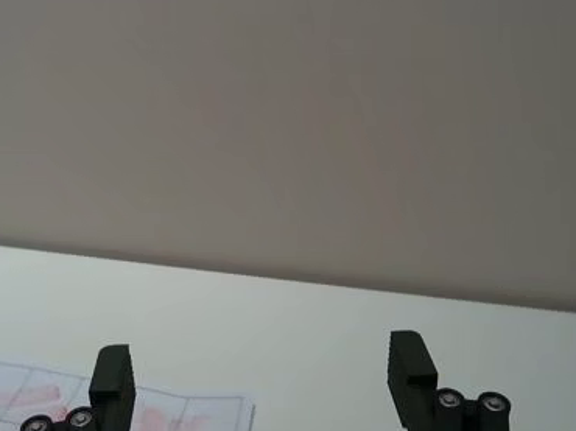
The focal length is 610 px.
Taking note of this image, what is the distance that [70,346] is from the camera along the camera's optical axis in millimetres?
361

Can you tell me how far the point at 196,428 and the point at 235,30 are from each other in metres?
0.224

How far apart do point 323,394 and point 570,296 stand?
19.5 centimetres

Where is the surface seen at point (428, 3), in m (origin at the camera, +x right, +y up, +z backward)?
(0.077, 0.116, -0.336)

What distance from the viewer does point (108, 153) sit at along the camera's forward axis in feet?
1.326

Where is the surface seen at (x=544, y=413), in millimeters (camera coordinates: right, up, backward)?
(145, -112, -358)

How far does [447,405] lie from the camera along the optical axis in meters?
0.154

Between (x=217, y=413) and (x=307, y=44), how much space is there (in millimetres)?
215

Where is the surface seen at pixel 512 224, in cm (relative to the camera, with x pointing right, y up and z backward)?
(14.6, -0.6, -40.8)

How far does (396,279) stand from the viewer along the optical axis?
1.445ft

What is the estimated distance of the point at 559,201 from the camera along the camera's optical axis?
394 mm

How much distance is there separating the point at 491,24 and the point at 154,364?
27.1 centimetres

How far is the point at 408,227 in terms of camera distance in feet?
1.364

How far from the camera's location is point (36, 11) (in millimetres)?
356

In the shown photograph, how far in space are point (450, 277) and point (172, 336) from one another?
0.196 m

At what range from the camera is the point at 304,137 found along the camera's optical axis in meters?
0.386

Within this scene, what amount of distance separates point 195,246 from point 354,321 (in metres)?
0.124

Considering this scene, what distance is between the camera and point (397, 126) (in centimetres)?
37.7
